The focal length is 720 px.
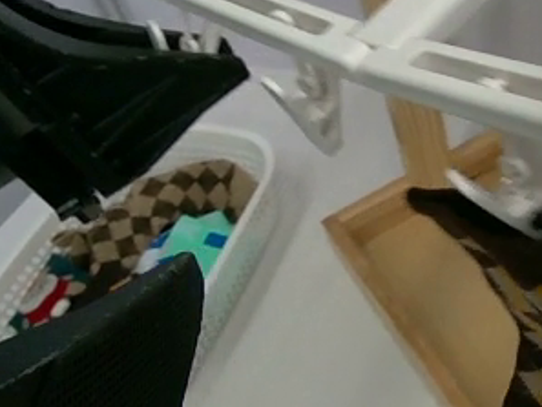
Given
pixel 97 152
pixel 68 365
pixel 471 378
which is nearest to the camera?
pixel 68 365

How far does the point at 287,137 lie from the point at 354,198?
15.0 centimetres

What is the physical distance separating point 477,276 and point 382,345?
0.114m

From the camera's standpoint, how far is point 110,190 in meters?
0.326

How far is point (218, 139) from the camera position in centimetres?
84.3

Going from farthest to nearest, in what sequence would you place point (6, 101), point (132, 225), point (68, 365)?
point (132, 225) > point (6, 101) > point (68, 365)

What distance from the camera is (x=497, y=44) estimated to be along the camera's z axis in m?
0.783

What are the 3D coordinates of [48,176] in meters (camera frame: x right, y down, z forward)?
(-0.089, -0.011, 0.310)

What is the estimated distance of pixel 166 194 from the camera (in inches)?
32.12

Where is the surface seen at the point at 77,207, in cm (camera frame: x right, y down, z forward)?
(-8.0, 0.1, 32.2)

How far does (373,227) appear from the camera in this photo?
73.8cm

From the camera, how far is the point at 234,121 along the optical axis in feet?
3.176

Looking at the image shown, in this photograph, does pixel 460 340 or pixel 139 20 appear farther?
pixel 139 20

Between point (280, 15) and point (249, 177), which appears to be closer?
point (280, 15)

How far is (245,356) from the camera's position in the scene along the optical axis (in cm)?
71.4

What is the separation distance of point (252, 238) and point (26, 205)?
0.385 metres

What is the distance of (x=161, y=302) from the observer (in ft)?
0.419

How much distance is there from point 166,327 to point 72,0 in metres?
1.008

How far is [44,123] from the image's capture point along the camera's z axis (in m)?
0.297

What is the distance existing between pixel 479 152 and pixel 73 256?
44.1 cm

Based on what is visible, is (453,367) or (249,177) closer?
(453,367)

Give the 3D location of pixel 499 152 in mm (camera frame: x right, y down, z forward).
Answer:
(248, -56, 752)

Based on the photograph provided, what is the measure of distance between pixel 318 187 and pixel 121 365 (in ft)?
2.397
